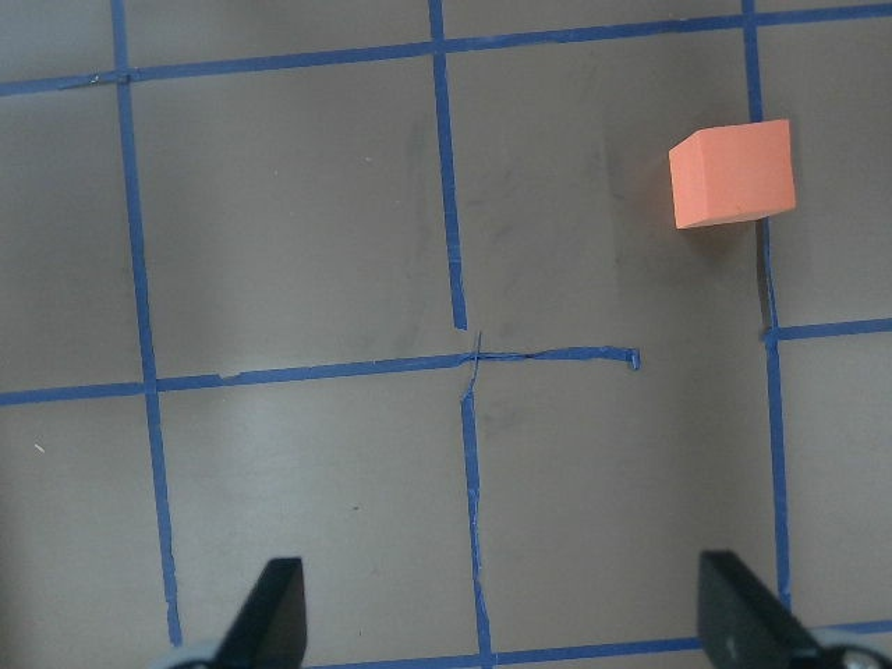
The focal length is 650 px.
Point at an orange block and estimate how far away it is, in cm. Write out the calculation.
Pixel: (732, 173)
Edges: (670, 182), (792, 166)
Size in the image = √((792 - 670)² + (182 - 166)²) = 123 px
Actual size ≈ 8.2 cm
Distance = focal length · actual size / size in the image = 650 · 8.2 / 123 = 43.3 cm
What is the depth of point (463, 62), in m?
0.490
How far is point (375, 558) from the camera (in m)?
0.509
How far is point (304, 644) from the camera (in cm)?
14.8
